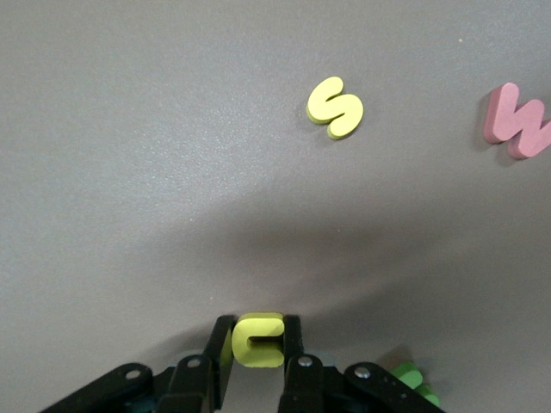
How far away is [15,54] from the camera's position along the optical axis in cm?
14.8

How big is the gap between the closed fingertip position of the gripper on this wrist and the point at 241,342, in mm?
17

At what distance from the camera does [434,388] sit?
0.16 m

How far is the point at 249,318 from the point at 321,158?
3.14 inches

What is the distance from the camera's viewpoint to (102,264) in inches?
6.04

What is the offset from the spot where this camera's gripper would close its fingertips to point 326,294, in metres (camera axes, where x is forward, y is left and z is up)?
(-0.008, -0.033, 0.023)

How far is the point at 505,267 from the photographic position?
157mm

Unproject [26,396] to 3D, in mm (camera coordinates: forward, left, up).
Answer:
(156, 118, -87)

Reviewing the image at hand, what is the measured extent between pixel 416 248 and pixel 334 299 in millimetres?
45

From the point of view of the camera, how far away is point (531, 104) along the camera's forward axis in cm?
14.6

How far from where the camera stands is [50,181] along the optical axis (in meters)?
0.15

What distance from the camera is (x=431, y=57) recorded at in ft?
0.50

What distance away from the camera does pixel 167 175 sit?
0.15 m

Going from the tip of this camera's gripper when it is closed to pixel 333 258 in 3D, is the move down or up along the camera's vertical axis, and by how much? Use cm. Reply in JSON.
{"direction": "up", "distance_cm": 4.0}

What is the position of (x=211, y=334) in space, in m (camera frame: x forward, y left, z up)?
(0.142, 0.029, -0.053)

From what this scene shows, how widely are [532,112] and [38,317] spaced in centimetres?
24.3

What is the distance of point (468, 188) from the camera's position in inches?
6.10

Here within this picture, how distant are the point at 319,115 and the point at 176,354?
128 millimetres

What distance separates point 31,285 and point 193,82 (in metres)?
0.12

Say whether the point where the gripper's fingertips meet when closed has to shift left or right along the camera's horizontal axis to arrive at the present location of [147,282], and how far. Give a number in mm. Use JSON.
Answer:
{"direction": "left", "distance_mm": 50}

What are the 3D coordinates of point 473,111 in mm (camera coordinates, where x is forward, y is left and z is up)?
(153, -90, 46)

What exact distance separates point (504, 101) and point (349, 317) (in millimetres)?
120
